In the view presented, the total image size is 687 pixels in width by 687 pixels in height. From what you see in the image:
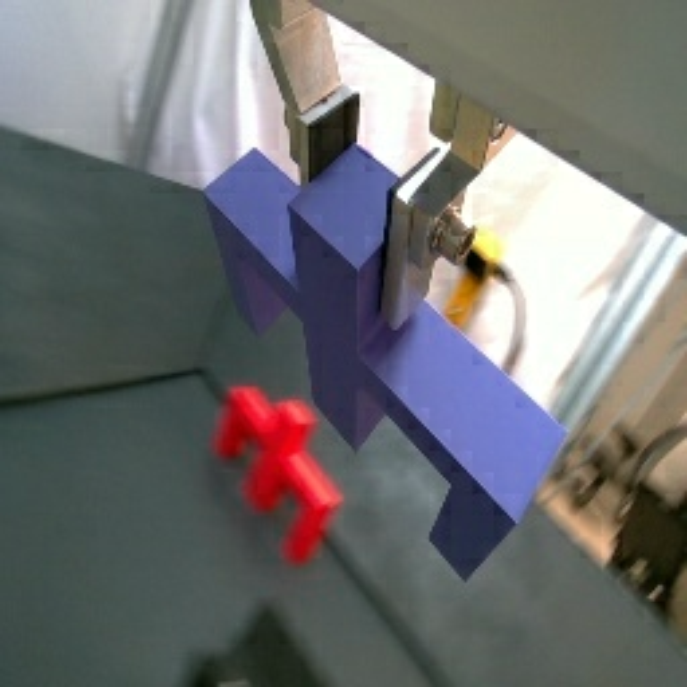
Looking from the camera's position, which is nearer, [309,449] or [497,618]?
[497,618]

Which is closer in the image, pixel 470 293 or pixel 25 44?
pixel 470 293

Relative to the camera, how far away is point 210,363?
61.3 cm

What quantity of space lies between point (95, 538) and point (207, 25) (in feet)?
2.46

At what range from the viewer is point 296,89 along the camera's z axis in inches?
4.77

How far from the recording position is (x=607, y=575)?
1.536 feet

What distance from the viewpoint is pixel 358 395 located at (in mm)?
164

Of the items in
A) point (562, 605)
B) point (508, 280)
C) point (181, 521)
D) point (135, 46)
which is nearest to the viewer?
point (181, 521)

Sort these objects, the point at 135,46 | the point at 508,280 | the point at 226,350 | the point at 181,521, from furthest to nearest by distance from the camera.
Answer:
the point at 135,46 > the point at 226,350 > the point at 508,280 > the point at 181,521

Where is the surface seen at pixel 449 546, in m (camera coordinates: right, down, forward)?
(0.047, 0.061, 0.171)

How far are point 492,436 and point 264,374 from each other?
488mm

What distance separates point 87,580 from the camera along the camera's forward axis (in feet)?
1.10

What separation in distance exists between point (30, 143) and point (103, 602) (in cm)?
34.6

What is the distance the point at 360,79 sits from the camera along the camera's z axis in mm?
681

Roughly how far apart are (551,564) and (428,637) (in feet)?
0.51

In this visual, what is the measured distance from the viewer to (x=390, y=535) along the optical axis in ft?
1.67

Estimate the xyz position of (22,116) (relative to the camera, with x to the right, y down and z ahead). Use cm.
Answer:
(-64.1, -35.3, 85.3)

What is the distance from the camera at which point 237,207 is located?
0.18 meters

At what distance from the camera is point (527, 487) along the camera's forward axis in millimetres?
125

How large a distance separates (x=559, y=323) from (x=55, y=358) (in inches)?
23.42

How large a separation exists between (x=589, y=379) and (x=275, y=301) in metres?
0.46

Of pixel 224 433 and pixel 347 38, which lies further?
pixel 347 38

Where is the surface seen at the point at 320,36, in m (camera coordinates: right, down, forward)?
(-0.004, -0.067, 0.120)
